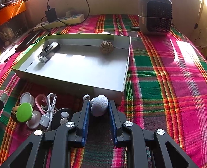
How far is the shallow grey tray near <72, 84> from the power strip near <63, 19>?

40.0 centimetres.

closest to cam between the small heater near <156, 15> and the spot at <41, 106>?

The spot at <41, 106>.

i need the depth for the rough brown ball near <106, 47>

21.5 centimetres.

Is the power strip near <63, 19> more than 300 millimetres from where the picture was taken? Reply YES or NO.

YES.

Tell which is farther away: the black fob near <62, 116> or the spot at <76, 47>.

The spot at <76, 47>.

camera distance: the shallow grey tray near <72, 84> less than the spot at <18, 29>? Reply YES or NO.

YES.

